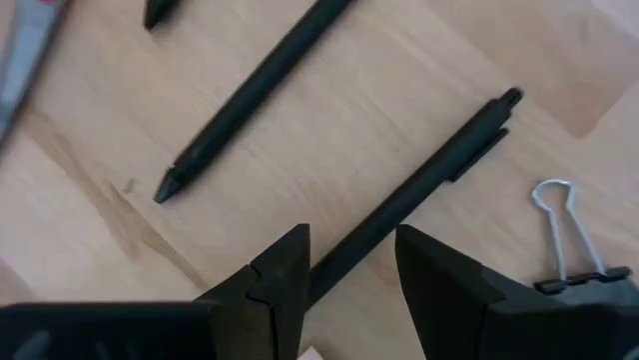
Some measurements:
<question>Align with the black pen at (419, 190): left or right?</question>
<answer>Right.</answer>
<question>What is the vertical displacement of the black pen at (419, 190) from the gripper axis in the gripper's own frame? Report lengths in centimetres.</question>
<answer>Up: 1.0 cm.</answer>
